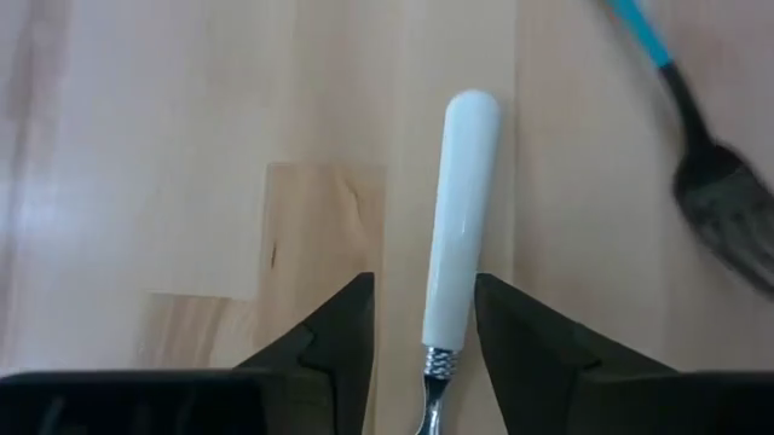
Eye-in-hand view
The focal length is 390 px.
Does reaching the white-handled utensil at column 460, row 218 mean moving the hand left or right?

Right.

how far forward must the claw go to be level with the white-handled utensil
Roughly is fine. Write numbers in words.

Three centimetres.

